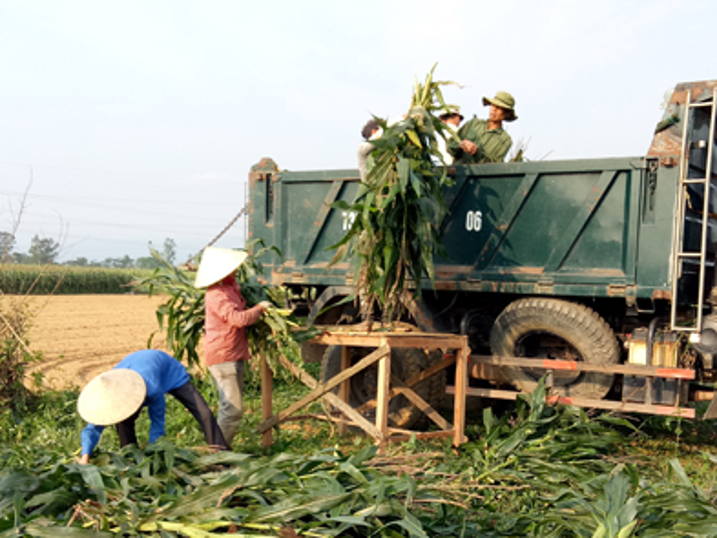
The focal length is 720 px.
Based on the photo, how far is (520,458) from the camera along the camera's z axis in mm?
5068

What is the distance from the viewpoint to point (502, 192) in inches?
240

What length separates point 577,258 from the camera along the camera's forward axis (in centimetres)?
582

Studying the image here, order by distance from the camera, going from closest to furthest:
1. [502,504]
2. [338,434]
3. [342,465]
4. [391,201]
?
[342,465]
[502,504]
[391,201]
[338,434]

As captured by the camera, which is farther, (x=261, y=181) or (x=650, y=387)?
(x=261, y=181)

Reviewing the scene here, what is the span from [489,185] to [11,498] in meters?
4.35

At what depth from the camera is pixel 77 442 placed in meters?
5.96

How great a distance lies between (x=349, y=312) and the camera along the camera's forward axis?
7176mm

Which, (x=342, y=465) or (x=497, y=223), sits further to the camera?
(x=497, y=223)

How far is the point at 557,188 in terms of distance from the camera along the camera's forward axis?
19.3 feet

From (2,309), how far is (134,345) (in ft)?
25.7

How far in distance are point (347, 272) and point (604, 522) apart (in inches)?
153

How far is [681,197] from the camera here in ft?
17.4

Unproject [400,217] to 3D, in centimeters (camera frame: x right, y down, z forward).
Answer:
(34, -41, 572)

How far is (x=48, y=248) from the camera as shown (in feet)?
24.7

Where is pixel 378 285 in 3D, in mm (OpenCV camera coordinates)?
(164, 133, 5778)

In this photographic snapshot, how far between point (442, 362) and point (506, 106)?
240cm

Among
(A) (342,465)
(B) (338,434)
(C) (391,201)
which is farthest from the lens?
(B) (338,434)

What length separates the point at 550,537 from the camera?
3463mm

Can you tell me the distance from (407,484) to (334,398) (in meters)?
2.36

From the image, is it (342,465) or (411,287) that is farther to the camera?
(411,287)

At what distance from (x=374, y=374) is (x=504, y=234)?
1879 millimetres

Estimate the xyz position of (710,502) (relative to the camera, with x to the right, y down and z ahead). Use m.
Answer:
(1.85, 1.23, 3.73)
